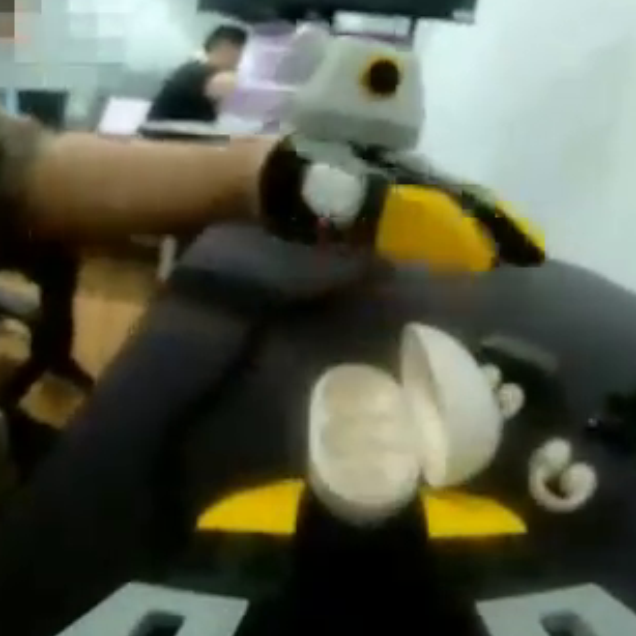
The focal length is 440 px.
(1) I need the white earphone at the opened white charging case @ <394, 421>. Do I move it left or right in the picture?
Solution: Left
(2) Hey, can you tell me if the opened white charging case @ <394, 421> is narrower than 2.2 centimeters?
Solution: Nope
